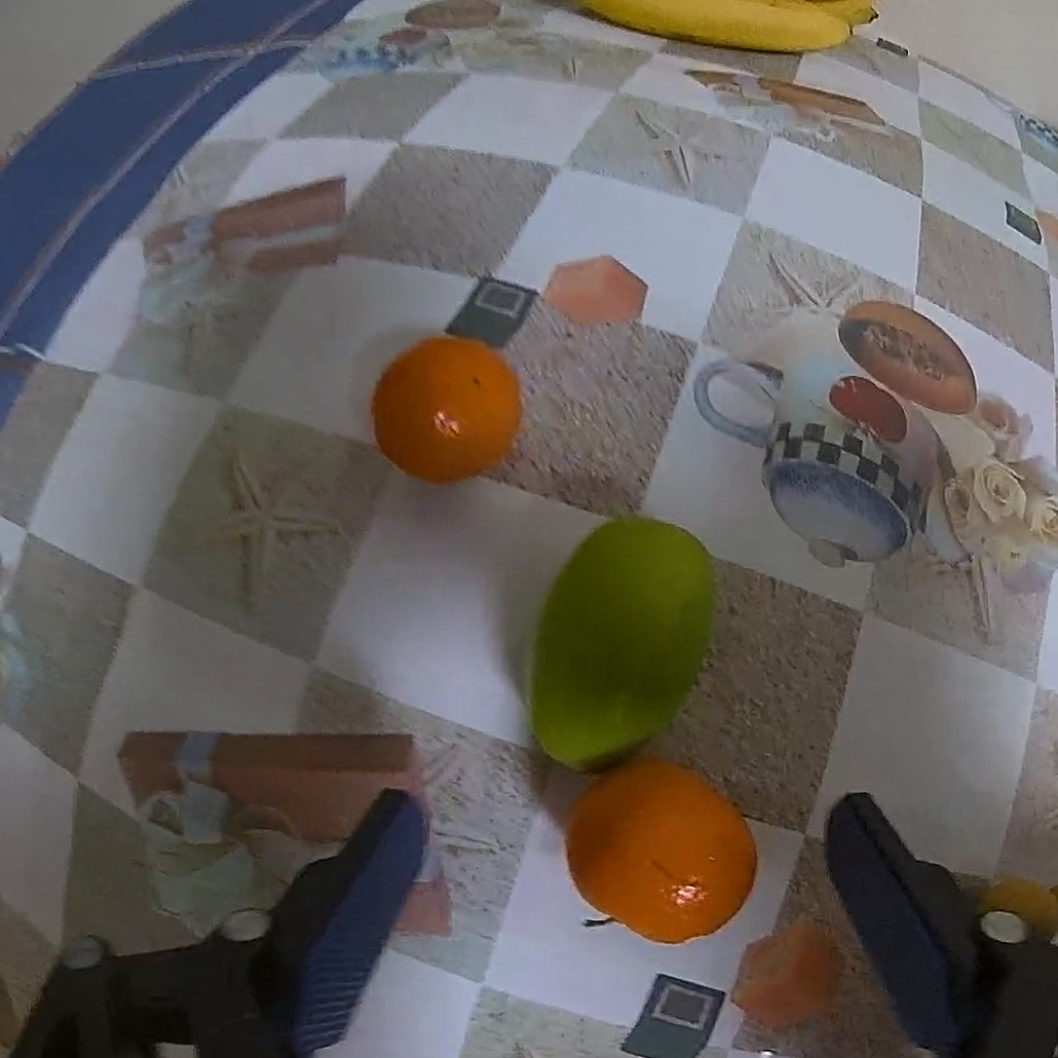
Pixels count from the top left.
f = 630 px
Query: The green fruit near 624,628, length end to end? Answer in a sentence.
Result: From one end to the other, the green fruit near 624,628 is roughly 2.1 inches.
